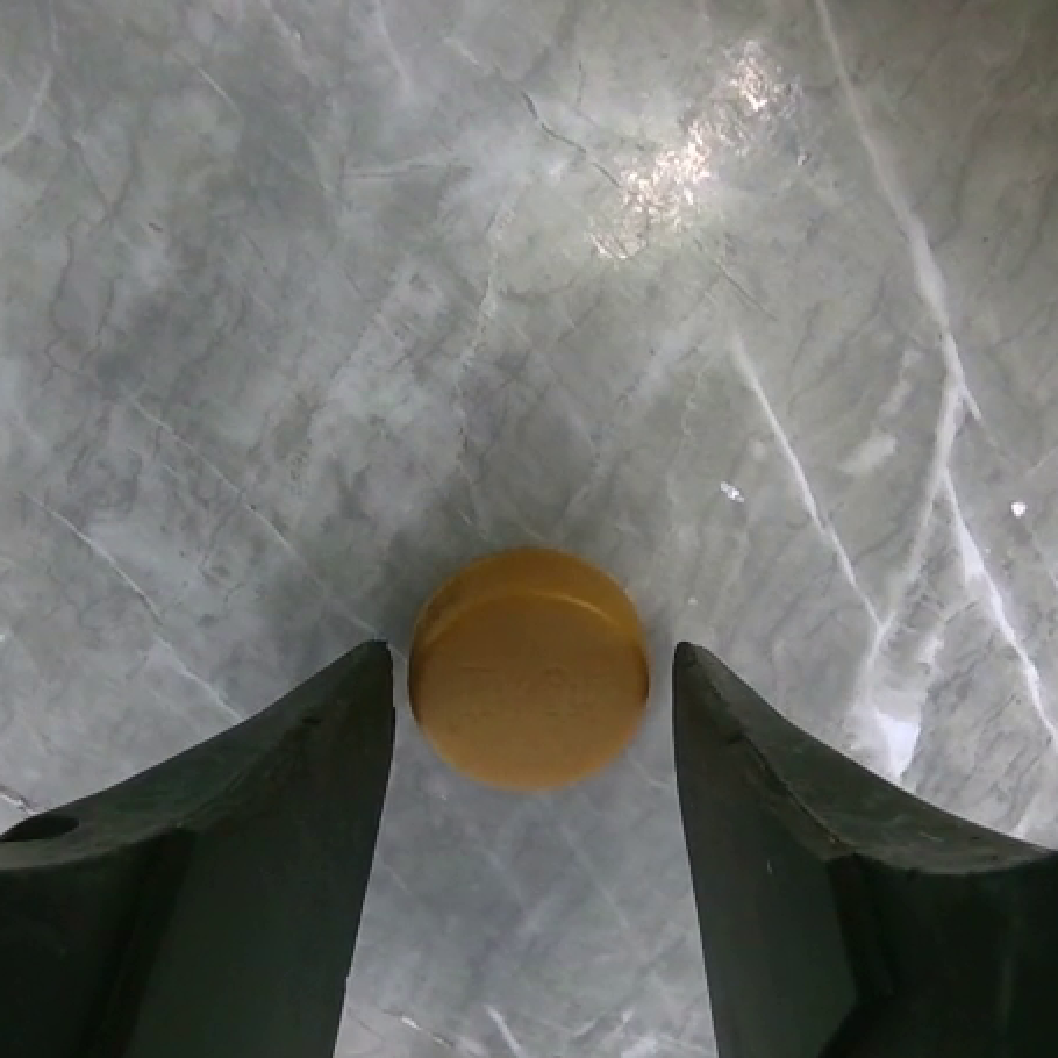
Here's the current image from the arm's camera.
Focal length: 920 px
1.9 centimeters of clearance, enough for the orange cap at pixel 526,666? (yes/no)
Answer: No
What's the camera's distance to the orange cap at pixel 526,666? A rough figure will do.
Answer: Around 14 centimeters
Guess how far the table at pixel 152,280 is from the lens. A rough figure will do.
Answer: Around 13 centimeters
